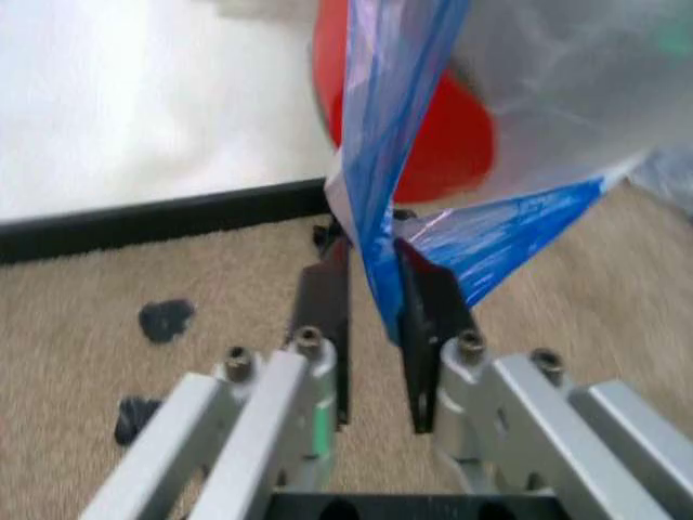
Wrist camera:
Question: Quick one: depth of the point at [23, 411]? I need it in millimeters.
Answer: 346 mm

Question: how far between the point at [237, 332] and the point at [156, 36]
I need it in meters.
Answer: 0.256 m

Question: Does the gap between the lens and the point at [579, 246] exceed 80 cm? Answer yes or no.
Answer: no

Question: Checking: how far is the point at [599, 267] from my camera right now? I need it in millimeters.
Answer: 573 mm

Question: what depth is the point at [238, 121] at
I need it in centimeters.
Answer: 42.8 cm

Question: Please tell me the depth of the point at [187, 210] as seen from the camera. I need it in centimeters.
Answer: 47.2 cm

